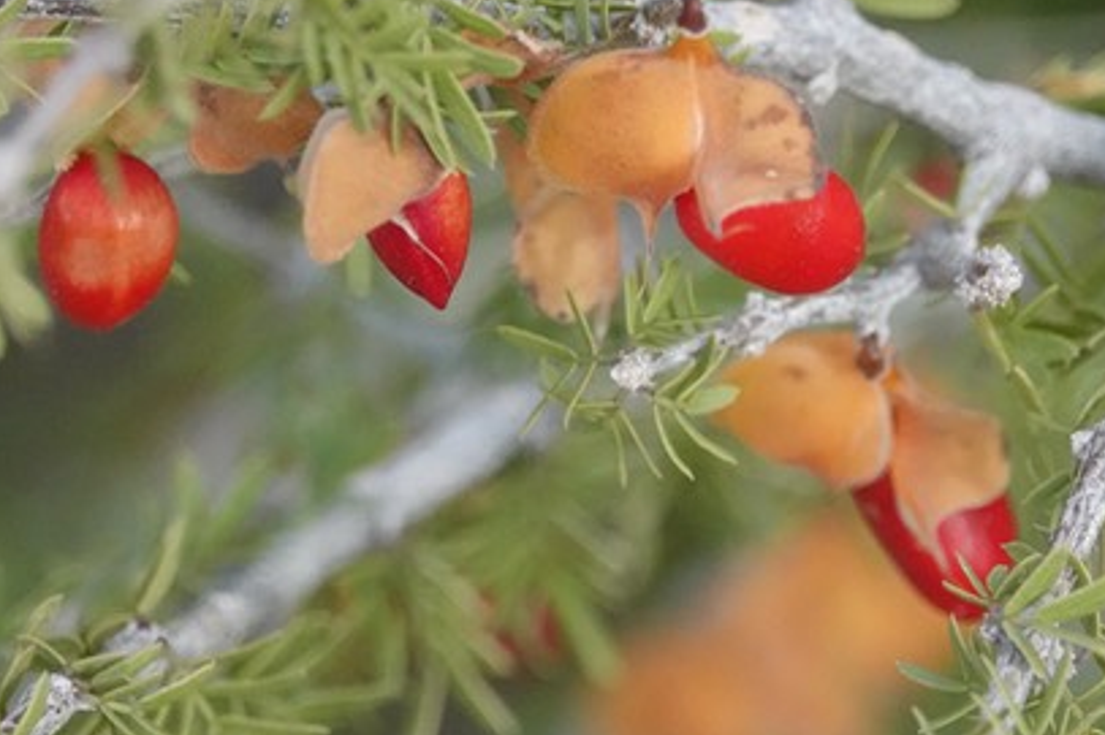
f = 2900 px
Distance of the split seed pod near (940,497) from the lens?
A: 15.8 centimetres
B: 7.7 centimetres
A: 15.8 centimetres
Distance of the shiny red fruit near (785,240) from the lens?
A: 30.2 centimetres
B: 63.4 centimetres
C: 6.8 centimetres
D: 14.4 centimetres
D: 14.4 centimetres
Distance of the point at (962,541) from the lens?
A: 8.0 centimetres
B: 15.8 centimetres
B: 15.8 centimetres
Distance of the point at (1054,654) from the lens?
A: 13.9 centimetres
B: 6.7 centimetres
A: 13.9 centimetres
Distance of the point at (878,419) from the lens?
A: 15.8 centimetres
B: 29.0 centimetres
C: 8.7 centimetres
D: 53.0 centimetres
A: 15.8 centimetres
